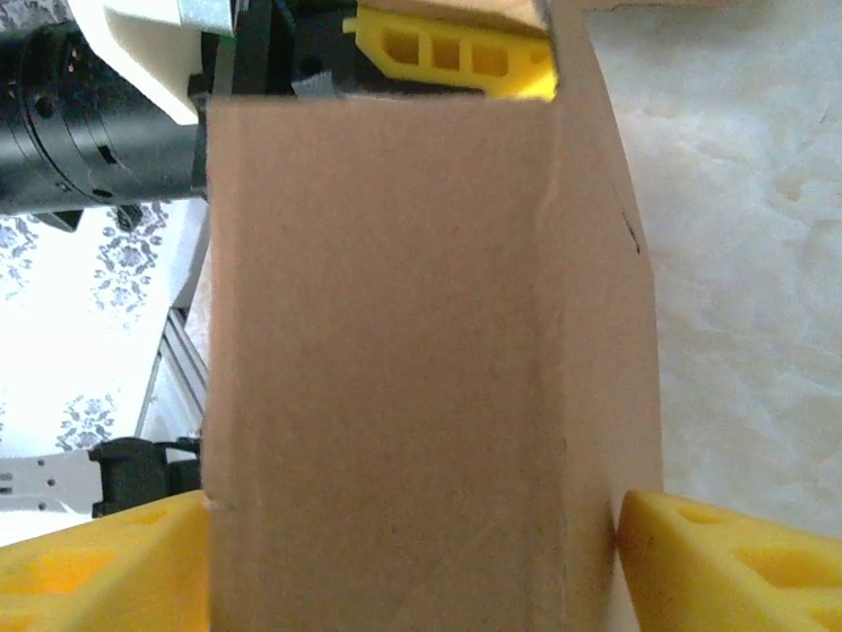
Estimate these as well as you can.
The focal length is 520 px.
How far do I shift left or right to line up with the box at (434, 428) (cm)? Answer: Estimate: 0.1 cm to the right.
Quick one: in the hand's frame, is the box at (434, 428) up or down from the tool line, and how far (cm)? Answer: I'd say 3.2 cm up.
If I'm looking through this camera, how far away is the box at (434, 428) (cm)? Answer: Depth: 6.5 cm.
